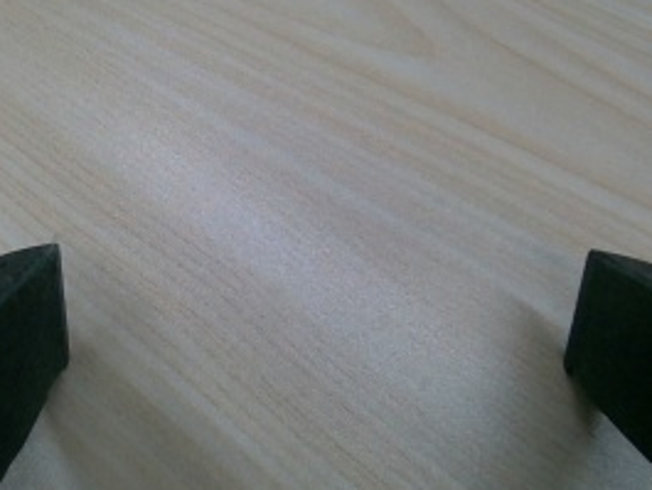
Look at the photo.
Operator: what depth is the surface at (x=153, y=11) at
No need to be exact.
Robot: 0.13 metres.
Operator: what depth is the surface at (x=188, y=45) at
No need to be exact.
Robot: 0.13 metres.
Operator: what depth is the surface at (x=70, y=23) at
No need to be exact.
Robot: 0.13 metres.
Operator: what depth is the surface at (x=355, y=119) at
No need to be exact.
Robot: 0.12 metres.
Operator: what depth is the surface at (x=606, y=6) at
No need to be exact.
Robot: 0.15 metres.
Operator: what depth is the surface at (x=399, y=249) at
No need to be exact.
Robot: 0.11 metres.
